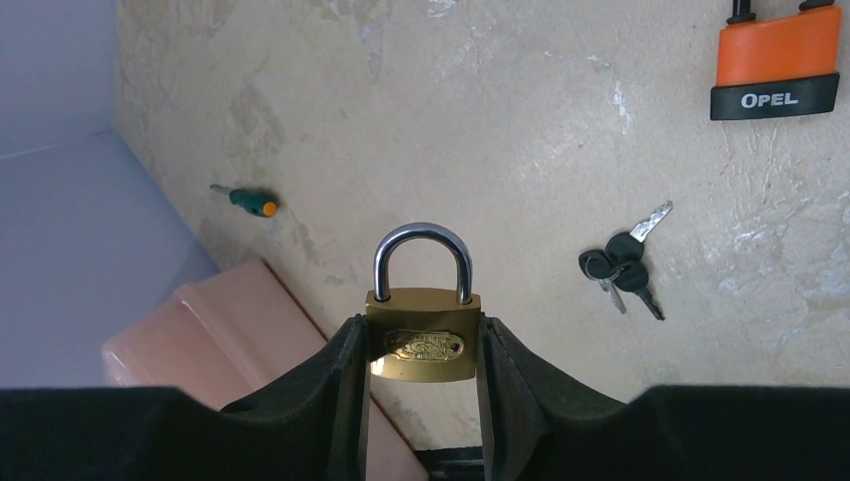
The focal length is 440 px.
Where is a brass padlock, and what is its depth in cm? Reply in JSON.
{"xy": [423, 318], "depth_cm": 14.0}
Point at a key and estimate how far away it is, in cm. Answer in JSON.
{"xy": [632, 280], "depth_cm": 28.7}
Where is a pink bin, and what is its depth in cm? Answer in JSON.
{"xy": [229, 335], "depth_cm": 52.6}
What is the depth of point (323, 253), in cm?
51.8
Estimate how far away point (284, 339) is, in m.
0.568
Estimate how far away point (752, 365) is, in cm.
27.7
